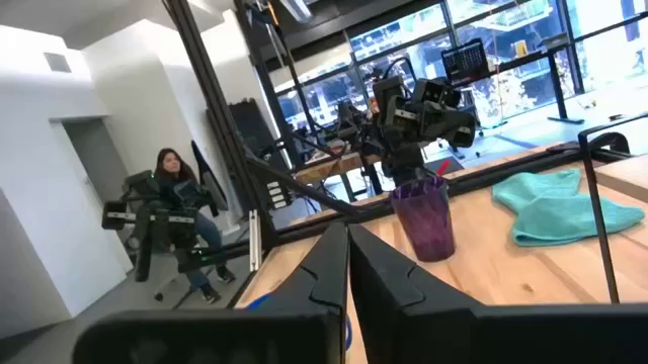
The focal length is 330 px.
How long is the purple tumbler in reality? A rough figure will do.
In real life, the purple tumbler is about 13 centimetres long.
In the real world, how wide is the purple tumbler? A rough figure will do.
The real width of the purple tumbler is roughly 7 centimetres.
